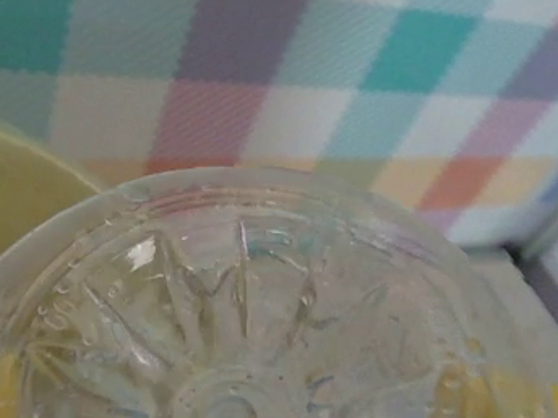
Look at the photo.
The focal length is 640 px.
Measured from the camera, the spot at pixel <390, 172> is 697 millimetres away.
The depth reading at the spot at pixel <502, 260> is 910 millimetres.
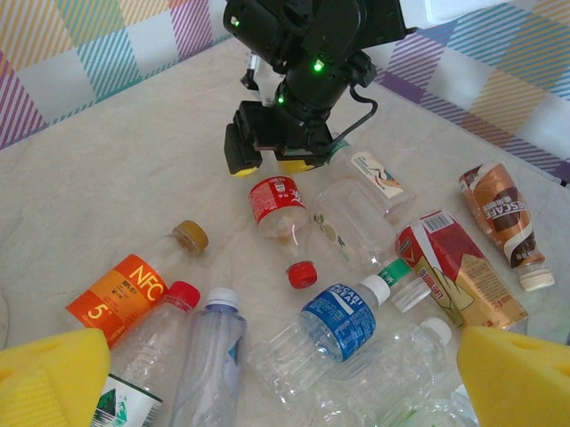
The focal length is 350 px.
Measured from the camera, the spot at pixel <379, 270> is 388 millimetres away.
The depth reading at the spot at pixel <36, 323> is 357 millimetres.
